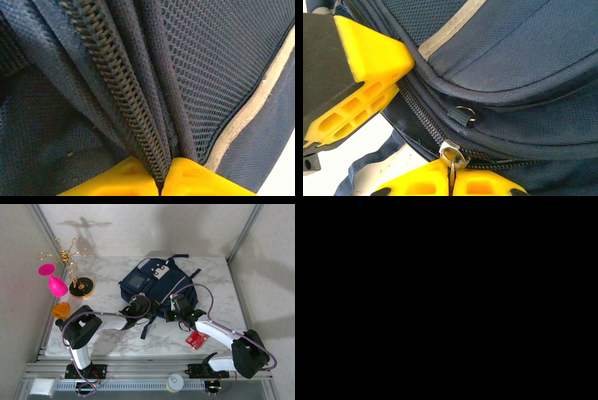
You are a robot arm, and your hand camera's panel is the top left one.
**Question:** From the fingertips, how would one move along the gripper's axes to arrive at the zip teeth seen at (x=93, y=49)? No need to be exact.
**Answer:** Left 1 cm; up 5 cm; back 1 cm

